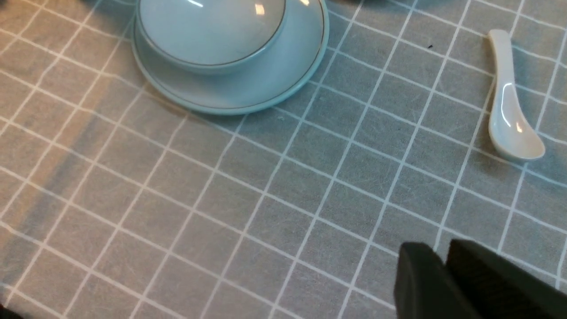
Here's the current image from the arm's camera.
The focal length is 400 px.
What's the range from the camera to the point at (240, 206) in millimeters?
345
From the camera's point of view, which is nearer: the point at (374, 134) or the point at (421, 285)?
point at (421, 285)
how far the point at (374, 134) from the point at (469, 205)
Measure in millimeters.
102
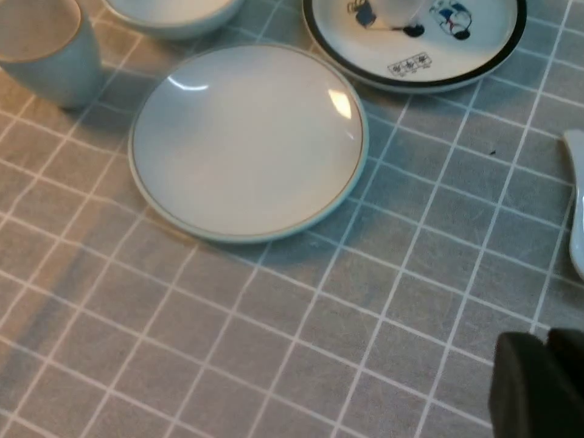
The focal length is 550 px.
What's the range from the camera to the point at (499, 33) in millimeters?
466
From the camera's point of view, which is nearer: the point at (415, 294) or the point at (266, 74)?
point at (415, 294)
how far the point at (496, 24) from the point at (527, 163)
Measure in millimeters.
136
